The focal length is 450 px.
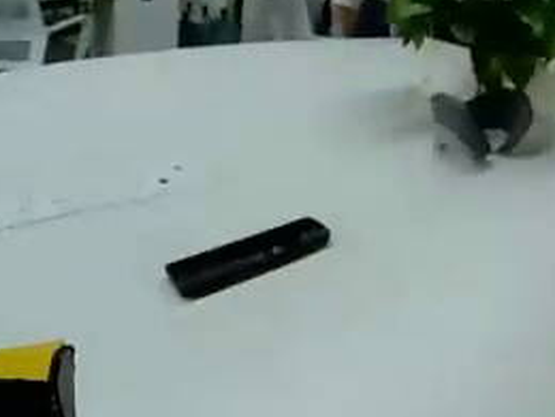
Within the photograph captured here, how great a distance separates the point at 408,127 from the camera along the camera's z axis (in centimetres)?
67.0

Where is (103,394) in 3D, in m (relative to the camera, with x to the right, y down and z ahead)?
(-0.115, 0.124, 0.264)

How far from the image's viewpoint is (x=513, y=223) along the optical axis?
0.450m

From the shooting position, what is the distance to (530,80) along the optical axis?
1.913ft

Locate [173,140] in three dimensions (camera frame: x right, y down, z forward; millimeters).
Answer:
(-140, -88, 592)

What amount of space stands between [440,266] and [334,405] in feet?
0.593

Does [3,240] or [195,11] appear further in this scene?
[195,11]

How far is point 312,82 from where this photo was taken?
0.847 metres

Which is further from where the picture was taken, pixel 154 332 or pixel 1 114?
pixel 1 114

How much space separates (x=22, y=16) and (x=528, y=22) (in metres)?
1.848

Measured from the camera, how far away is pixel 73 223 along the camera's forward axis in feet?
1.364

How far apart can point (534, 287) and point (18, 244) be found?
1.563ft

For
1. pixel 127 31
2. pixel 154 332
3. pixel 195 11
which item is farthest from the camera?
pixel 195 11

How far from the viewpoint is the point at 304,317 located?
33.7 centimetres

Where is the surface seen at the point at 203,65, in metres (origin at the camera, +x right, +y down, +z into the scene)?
(-0.160, -0.296, 0.912)

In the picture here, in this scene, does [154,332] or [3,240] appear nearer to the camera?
[154,332]

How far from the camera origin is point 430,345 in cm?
31.2

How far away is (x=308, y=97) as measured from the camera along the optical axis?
766mm

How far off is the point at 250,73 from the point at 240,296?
0.621m

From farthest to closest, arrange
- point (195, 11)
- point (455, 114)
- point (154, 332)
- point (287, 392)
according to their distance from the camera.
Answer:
point (195, 11) > point (455, 114) > point (154, 332) > point (287, 392)

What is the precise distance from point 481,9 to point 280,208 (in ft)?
1.370

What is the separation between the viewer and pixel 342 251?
41.0cm

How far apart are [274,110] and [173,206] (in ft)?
1.004
